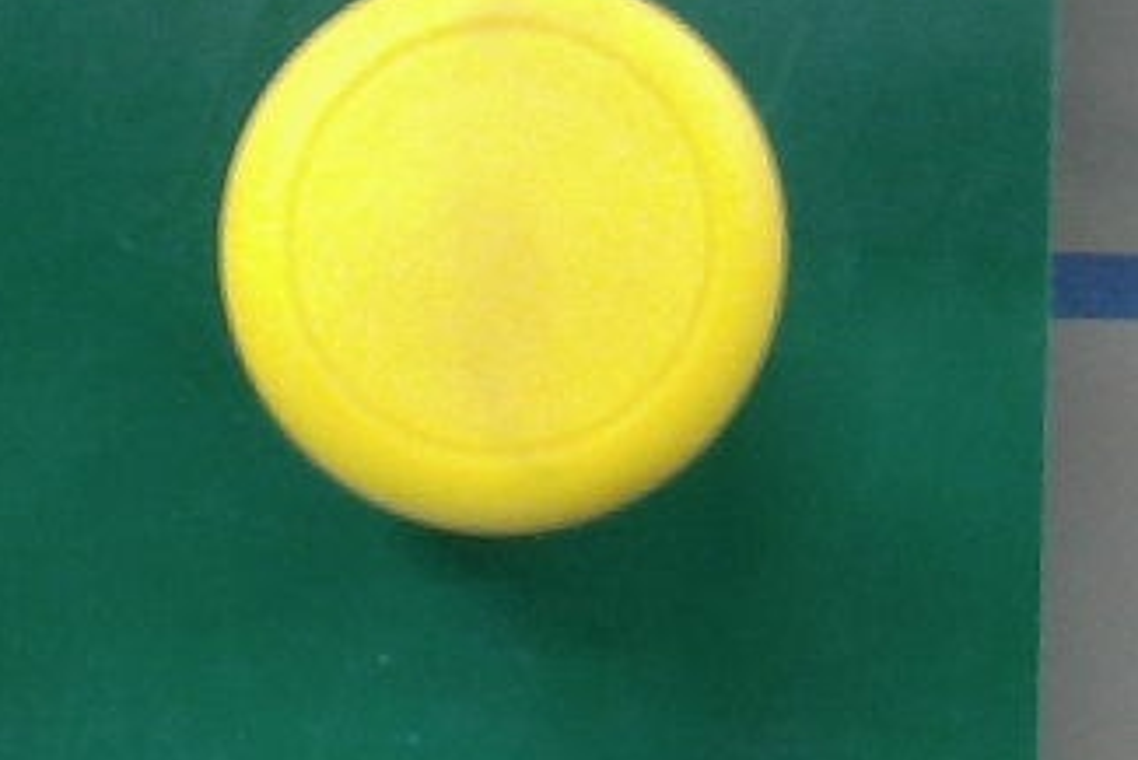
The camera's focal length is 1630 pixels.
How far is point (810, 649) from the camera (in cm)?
18.2
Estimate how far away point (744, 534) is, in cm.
18.1
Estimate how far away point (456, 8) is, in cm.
13.6
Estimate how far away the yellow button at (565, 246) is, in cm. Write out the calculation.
Real size ≈ 4.9 cm
Edges: (218, 246), (786, 246)
Apparent size = 786 - 218 = 568 px
Distance from the camera = focal length · real size / apparent size = 1630 · 4.9 / 568 = 14.1 cm
